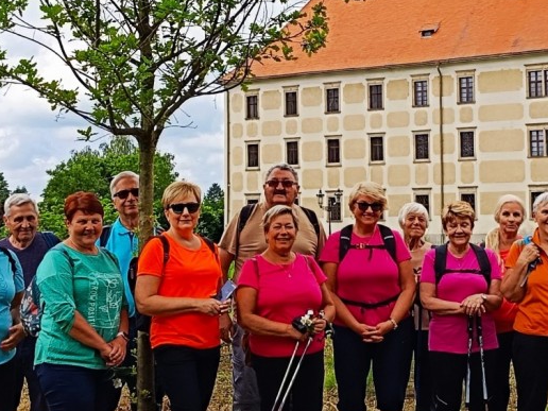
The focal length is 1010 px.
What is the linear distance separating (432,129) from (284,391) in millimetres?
36812

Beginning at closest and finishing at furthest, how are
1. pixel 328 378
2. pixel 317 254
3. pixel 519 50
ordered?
pixel 317 254 → pixel 328 378 → pixel 519 50

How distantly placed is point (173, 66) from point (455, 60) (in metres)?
36.1

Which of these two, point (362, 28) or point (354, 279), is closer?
point (354, 279)

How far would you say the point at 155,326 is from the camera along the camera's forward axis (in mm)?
5355

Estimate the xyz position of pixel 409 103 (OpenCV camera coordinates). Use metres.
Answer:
(5.70, -4.29, 42.21)

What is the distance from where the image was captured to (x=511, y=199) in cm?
623

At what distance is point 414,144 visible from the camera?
42204mm

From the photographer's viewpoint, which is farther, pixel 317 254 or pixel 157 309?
pixel 317 254

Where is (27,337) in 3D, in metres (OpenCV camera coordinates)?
(-1.37, 0.73, 5.75)

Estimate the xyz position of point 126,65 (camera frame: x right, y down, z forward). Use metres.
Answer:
(-0.81, -0.77, 5.56)

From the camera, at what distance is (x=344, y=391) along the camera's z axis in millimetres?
6033

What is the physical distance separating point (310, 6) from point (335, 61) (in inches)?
1474

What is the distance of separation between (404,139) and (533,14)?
24.3 ft

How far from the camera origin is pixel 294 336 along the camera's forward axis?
5.58 metres

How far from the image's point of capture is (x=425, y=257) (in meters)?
6.34

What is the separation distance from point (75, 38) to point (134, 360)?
1939mm

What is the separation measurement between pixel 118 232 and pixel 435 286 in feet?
6.70

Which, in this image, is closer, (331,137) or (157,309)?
(157,309)

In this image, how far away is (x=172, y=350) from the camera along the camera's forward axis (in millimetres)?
5310

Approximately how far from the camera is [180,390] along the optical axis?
5.30 meters

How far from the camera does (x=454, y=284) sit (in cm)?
615

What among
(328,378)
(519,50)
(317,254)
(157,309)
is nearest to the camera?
(157,309)
